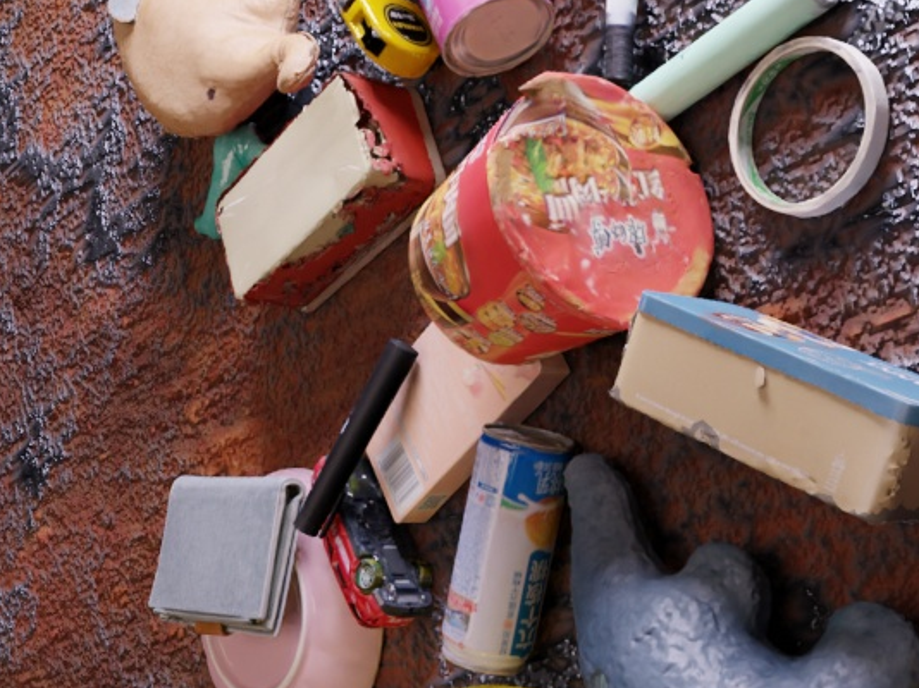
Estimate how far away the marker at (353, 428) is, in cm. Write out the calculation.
Edge pixels: (407, 343), (302, 533)
True span parallel to the image plane: about 13.1 cm
Span in the image = sqrt((407 - 302)^2 + (533 - 343)^2) = 217 px
Focal length: about 1580 px
Depth = focal length * true span / span in the image = 1580 * 13.1 / 217 = 95.4 cm
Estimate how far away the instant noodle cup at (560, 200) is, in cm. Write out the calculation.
Edge pixels: (409, 232), (714, 232)
True span parallel to the image plane: about 15.9 cm
Span in the image = 714 - 409 = 305 px
Depth = focal length * true span / span in the image = 1580 * 15.9 / 305 = 82.4 cm
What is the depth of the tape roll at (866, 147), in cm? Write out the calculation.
Edge pixels: (808, 35), (808, 218)
True span parallel to the image plane: about 8.9 cm
Span in the image = 218 - 35 = 183 px
Depth = focal length * true span / span in the image = 1580 * 8.9 / 183 = 76.8 cm
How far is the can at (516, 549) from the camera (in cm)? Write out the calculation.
Edge pixels: (531, 427), (480, 673)
True span parallel to the image plane: about 14.2 cm
Span in the image = sqrt((531 - 480)^2 + (673 - 427)^2) = 251 px
Depth = focal length * true span / span in the image = 1580 * 14.2 / 251 = 89.4 cm
